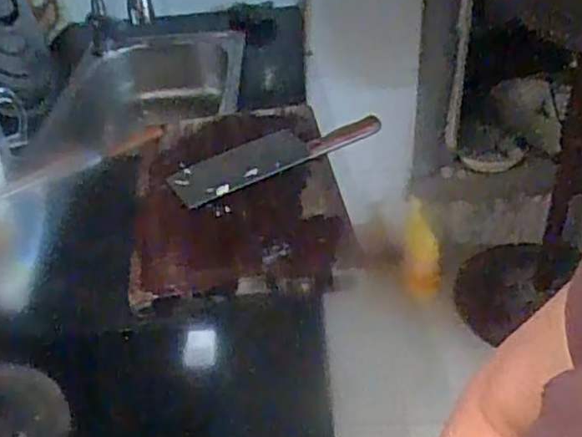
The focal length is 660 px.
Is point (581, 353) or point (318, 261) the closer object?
point (581, 353)

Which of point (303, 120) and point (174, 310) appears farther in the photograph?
point (303, 120)

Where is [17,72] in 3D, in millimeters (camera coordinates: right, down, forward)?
(-454, -243, 1045)

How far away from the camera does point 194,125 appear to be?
0.98m

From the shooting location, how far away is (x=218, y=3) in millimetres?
1345

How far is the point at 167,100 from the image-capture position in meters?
1.37

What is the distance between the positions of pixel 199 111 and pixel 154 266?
0.72 metres

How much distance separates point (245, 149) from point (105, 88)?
0.45 m

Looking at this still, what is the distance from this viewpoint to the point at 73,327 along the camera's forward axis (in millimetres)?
725

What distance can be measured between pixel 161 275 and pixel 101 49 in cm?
64.1

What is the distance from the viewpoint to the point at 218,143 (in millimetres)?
999

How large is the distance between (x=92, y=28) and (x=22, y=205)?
19.69 inches

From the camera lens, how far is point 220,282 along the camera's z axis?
76.0 centimetres

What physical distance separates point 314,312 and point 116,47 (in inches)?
30.03

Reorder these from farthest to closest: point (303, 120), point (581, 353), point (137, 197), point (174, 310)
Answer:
point (303, 120) > point (137, 197) > point (174, 310) > point (581, 353)

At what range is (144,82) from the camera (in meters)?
1.30

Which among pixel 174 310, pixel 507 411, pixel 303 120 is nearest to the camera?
pixel 507 411

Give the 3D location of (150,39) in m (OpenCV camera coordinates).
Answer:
(-0.278, -0.352, 1.261)

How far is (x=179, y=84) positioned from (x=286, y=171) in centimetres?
55.2

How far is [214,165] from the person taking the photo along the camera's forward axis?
92.1 centimetres

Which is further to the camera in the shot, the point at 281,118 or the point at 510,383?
the point at 281,118

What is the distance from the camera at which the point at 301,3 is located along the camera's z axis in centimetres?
149.8

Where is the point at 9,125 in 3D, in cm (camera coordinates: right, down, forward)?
(-43.9, -14.4, 98.1)
